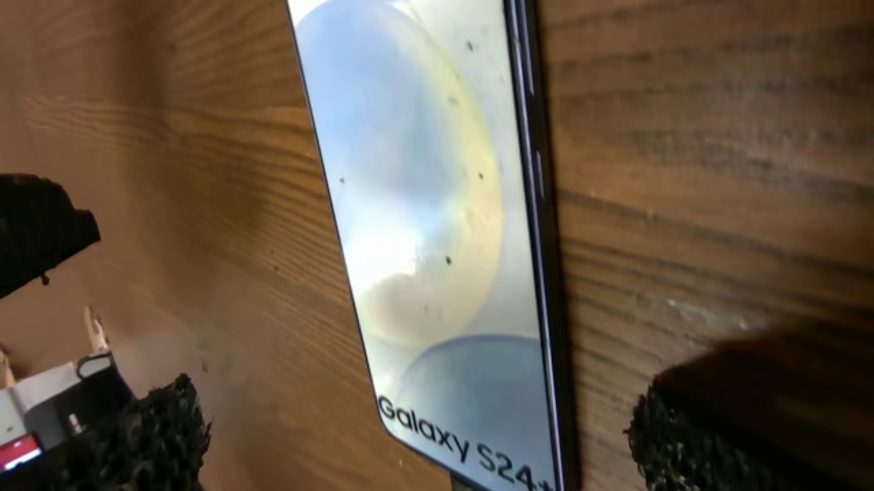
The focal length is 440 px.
[request] How far are the gripper fingertips from the phone at pixel (419,70) (mm)? Return JSON.
[reply] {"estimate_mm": 74}
